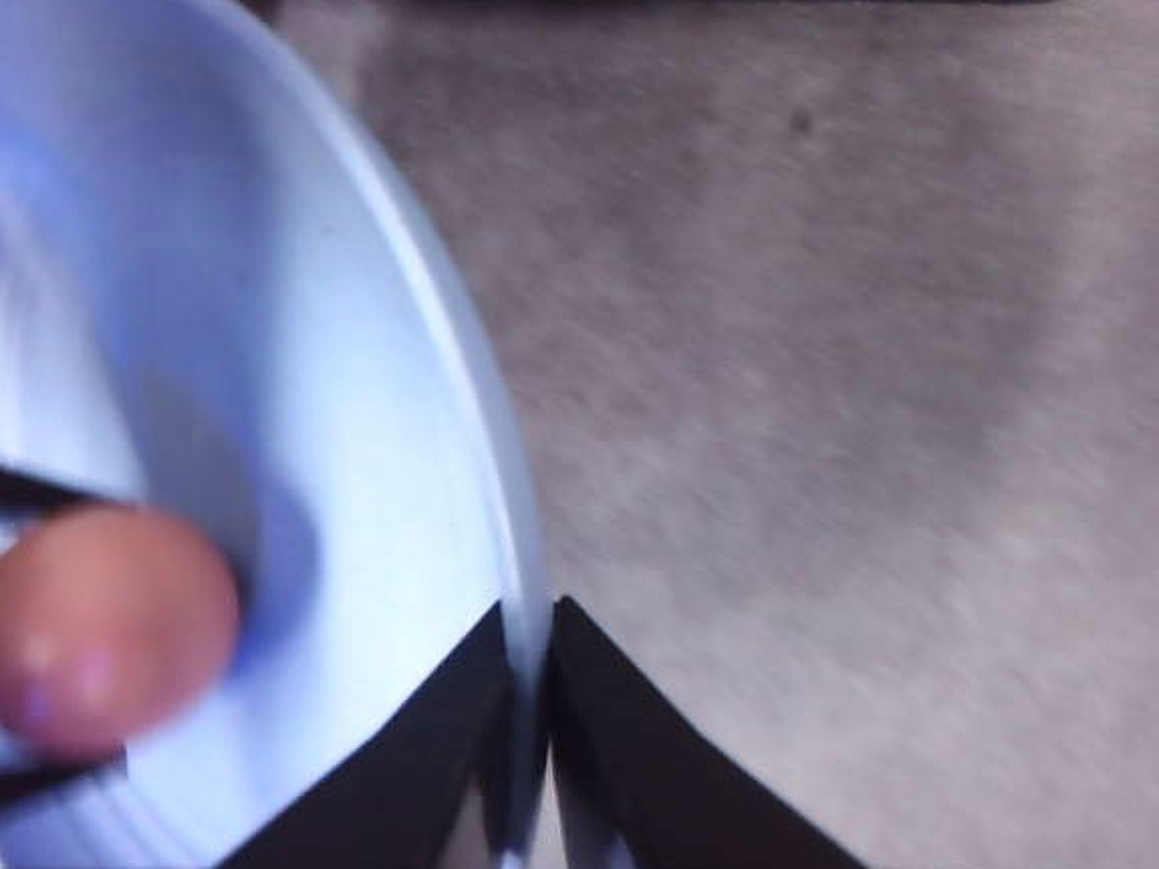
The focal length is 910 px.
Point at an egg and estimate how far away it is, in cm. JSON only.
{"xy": [95, 632], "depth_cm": 15.6}
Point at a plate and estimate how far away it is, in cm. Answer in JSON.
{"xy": [172, 269], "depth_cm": 16.9}
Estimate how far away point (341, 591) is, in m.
0.157
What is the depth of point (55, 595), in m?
0.157
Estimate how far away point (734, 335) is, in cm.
22.3
